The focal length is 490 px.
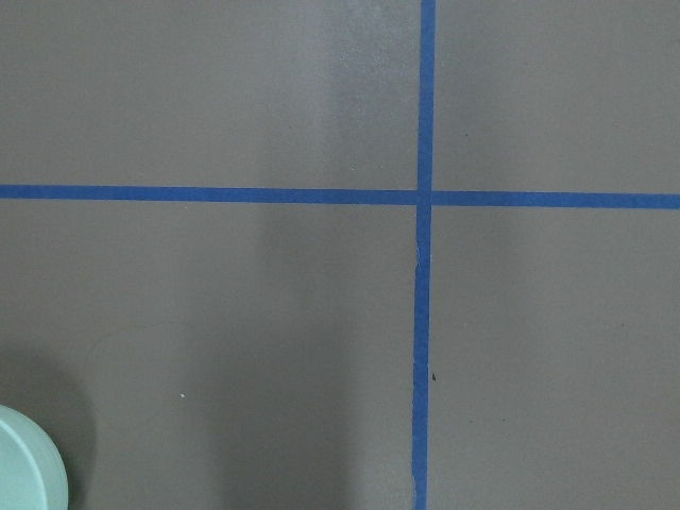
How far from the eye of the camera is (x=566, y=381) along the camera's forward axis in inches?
12.82

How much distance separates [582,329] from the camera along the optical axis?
32.8 cm

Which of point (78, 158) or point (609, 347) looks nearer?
point (609, 347)

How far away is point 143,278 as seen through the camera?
13.60 inches

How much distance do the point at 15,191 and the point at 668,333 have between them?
46.6cm

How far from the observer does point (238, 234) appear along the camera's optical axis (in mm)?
345

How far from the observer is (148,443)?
1.102 ft

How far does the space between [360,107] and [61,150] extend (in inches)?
8.65

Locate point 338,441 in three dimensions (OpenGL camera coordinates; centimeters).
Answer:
(-0.1, -12.7, -33.0)

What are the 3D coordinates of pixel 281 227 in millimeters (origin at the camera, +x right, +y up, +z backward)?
(-42, 18, -344)

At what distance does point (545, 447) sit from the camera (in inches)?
12.71

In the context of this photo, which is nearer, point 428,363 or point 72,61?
point 428,363

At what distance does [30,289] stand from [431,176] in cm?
29.6

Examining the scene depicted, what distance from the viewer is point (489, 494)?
32.2 cm

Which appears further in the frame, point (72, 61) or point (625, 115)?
point (72, 61)

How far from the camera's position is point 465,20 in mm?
349

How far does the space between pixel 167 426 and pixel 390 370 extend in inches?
6.21

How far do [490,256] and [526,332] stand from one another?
56 millimetres

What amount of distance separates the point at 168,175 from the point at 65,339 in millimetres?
136

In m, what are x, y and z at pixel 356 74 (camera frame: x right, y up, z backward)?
(0.012, 0.127, -0.349)

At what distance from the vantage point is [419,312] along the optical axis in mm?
334
